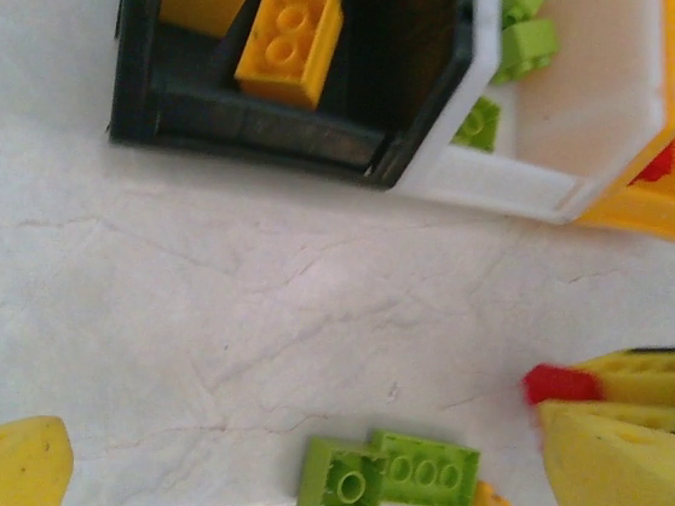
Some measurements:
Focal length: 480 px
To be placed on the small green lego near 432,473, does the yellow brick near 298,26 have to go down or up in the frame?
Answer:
down
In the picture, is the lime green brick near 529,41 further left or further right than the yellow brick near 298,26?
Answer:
right
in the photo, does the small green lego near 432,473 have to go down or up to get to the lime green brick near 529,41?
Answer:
up
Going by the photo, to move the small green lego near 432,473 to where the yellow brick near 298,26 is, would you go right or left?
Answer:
left
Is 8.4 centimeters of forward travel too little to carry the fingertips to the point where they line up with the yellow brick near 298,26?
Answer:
yes
